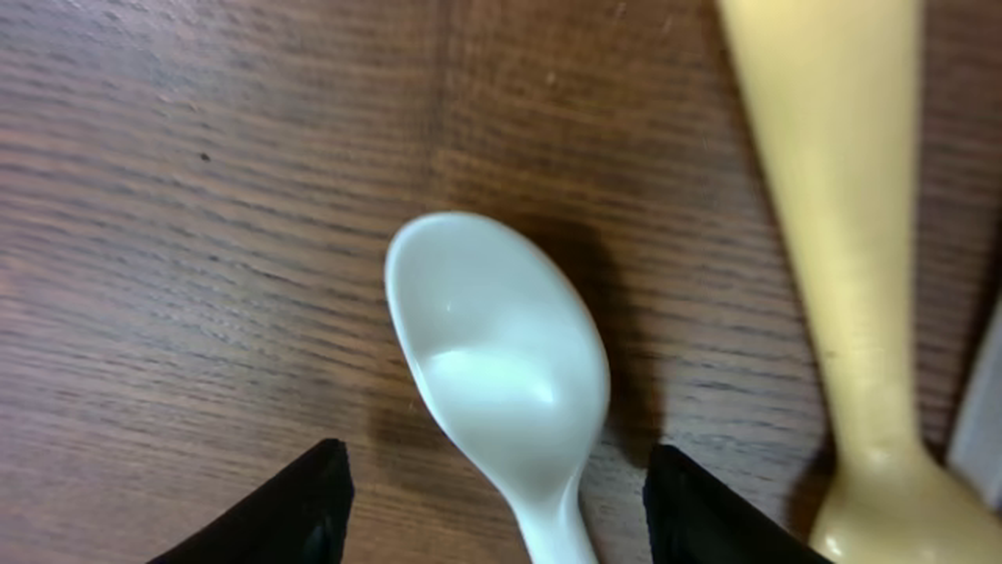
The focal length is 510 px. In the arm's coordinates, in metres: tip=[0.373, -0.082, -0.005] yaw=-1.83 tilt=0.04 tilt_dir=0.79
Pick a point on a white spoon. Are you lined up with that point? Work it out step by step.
White spoon: pixel (492, 320)
Spot straight below the gripper: (495, 467)
Offset right in the picture ≈ 0.000 m
Offset up in the picture ≈ 0.032 m
Picture right, in the arm's axes = (cos(yaw), sin(yaw)) = (cos(-1.83), sin(-1.83)) = (-0.256, -0.967)
Picture up, in the arm's axes = (-sin(yaw), cos(yaw)) = (0.967, -0.256)
Move = offset right · picture right + offset up · picture up = 0.000 · (-0.256, -0.967) + 0.032 · (0.967, -0.256) = (0.031, -0.008) m
Goal = tip + move = (0.373, -0.082) + (0.031, -0.008) = (0.404, -0.090) m
Distance to move = √(0.031² + (-0.008)²) = 0.032 m
Lined up (within 0.02 m)? 0.032 ≥ 0.02, so no
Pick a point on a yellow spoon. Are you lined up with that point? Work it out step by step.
Yellow spoon: pixel (825, 52)
Spot straight below the gripper: (495, 467)
Offset right in the picture ≈ 0.043 m
Offset up in the picture ≈ 0.071 m
Picture right, in the arm's axes = (cos(yaw), sin(yaw)) = (cos(-1.83), sin(-1.83)) = (-0.256, -0.967)
Picture up, in the arm's axes = (-sin(yaw), cos(yaw)) = (0.967, -0.256)
Move = offset right · picture right + offset up · picture up = 0.043 · (-0.256, -0.967) + 0.071 · (0.967, -0.256) = (0.058, -0.060) m
Goal = tip + move = (0.373, -0.082) + (0.058, -0.060) = (0.431, -0.142) m
Distance to move = √(0.058² + (-0.060)²) = 0.083 m
Lined up (within 0.02 m)? 0.083 ≥ 0.02, so no
